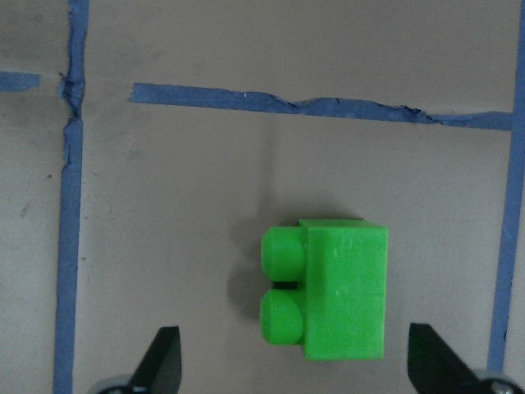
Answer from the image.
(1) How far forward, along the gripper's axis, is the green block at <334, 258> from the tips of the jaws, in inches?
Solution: Approximately 0.6 in
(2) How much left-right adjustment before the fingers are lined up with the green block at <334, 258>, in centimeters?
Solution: 2.0 cm right
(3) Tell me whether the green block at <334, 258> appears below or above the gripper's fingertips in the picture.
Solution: Above
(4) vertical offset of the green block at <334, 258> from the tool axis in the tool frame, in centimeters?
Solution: 2.8 cm up
